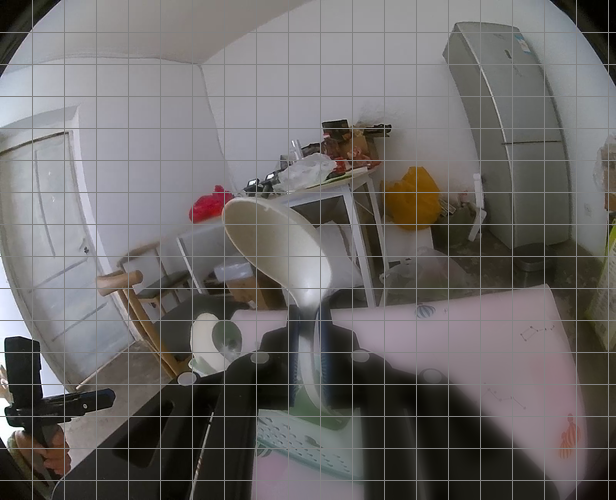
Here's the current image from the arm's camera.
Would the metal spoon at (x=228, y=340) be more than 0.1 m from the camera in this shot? yep
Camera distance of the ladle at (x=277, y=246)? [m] 0.119 m
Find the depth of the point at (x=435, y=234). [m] 1.516 m
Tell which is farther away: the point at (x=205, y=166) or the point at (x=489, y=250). the point at (x=205, y=166)
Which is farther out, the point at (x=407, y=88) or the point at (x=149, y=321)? the point at (x=407, y=88)
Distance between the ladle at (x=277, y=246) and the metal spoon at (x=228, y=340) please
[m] 0.180 m
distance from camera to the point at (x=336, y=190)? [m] 0.838 m
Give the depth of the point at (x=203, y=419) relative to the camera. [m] 0.058 m
